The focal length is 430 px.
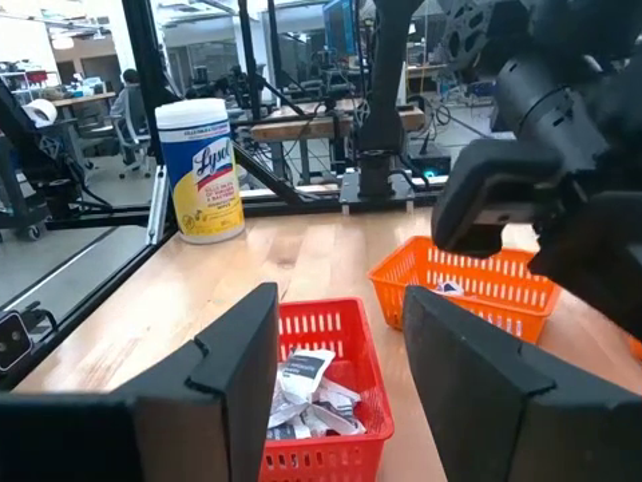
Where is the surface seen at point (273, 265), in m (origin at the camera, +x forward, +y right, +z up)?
(0.616, -0.069, -0.035)

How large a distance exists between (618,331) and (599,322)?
0.020m

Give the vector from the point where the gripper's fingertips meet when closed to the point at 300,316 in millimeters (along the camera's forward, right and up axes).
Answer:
(265, -24, -47)

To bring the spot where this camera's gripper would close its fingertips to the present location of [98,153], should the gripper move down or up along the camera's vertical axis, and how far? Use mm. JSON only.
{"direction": "up", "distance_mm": 848}

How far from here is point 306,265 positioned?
23.88 inches

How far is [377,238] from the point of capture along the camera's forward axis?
0.674 m

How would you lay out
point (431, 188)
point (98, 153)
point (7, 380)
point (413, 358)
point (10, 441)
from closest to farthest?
1. point (10, 441)
2. point (413, 358)
3. point (7, 380)
4. point (431, 188)
5. point (98, 153)

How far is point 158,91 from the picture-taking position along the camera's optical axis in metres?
0.737

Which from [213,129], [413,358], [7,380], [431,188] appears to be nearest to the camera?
[413,358]

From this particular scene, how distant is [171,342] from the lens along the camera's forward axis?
45.2cm

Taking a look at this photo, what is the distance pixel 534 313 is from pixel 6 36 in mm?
4783

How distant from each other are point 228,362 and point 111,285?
57.8cm

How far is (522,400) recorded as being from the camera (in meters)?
0.058

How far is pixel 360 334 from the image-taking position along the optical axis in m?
0.350

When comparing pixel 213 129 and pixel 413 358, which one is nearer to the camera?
pixel 413 358

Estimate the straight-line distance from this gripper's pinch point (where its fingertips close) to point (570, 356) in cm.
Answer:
35.2

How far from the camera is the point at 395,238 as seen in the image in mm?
668

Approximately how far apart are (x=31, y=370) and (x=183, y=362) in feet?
1.505

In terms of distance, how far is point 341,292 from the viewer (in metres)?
0.523

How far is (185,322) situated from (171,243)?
0.281 metres

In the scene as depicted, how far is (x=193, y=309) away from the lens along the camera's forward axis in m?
0.514

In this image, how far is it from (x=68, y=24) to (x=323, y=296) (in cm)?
461.0

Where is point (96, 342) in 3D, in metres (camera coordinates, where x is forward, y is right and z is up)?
(0.462, -0.248, -0.112)

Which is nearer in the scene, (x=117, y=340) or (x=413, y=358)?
(x=413, y=358)

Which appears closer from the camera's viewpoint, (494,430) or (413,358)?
(494,430)

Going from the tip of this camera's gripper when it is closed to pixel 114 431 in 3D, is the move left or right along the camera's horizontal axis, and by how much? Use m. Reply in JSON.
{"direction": "left", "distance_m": 0.022}

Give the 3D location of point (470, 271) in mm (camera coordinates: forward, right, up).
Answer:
(476, 161, -33)
